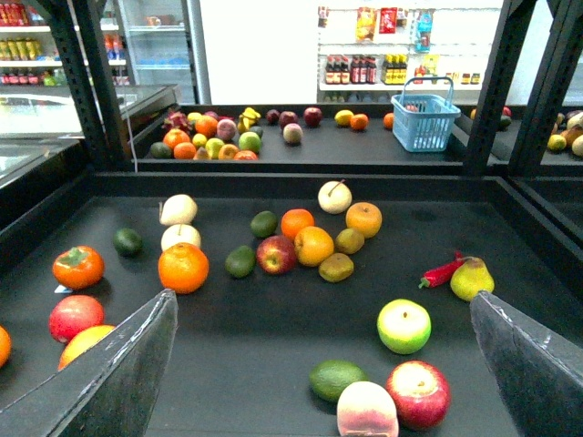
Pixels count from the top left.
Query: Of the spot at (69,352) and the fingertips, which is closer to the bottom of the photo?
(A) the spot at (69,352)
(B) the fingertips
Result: A
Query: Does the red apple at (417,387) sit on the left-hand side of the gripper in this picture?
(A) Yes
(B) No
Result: B
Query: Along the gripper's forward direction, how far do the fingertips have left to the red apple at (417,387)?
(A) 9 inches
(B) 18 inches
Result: A
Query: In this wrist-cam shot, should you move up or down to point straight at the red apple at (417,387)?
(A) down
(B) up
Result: A
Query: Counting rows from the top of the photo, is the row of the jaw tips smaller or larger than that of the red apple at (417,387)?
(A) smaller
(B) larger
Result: A
